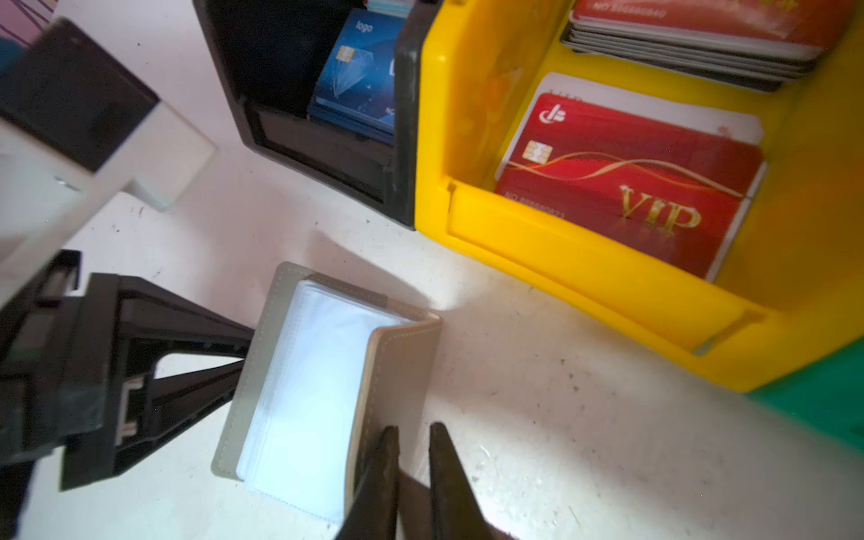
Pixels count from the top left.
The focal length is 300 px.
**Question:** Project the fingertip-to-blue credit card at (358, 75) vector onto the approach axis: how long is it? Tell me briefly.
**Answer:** About 0.137 metres, forward only.

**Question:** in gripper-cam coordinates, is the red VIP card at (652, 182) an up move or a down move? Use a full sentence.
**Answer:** Go up to aim at the red VIP card at (652, 182).

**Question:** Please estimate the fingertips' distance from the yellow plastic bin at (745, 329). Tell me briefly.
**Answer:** About 0.097 metres from the yellow plastic bin.

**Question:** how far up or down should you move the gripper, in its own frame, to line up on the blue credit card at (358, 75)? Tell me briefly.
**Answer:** 0.102 metres up in the tool frame.

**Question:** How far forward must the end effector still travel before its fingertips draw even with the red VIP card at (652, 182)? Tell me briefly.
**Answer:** 0.062 metres or so.

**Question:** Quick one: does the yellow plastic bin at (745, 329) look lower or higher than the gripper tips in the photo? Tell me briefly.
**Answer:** In the photo, the yellow plastic bin at (745, 329) appears higher than the gripper tips.

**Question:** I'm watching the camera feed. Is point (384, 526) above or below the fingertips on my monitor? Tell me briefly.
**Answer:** In the frame, point (384, 526) is below the fingertips.

